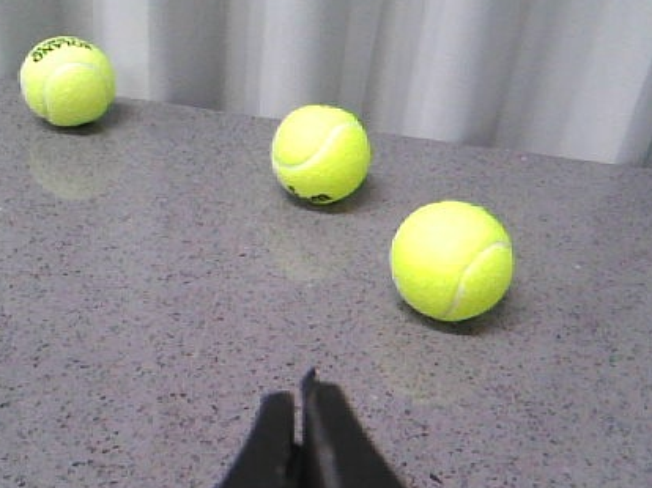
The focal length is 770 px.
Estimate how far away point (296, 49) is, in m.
0.629
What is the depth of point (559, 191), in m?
0.591
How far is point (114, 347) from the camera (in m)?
0.394
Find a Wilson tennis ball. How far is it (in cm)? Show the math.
Position in the image: (320, 153)
Edge pixels: (276, 131), (365, 175)
Apparent size = √((365 − 276)² + (175 − 131)²) = 99 px
Real size ≈ 6.7 cm
Distance from the camera = focal length × real size ÷ apparent size = 770 × 6.7 ÷ 99 = 52.1 cm
